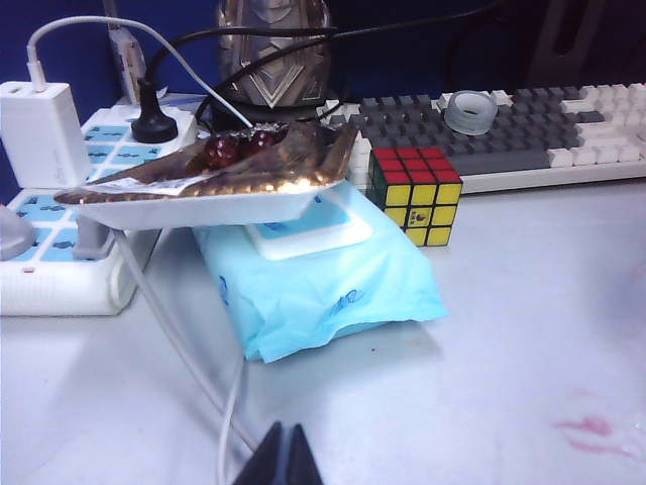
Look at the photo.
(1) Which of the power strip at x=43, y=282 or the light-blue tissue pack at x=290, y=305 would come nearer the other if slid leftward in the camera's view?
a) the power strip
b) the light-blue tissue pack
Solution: b)
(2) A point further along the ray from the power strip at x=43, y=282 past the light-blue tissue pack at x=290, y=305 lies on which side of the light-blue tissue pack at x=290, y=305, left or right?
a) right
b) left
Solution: a)
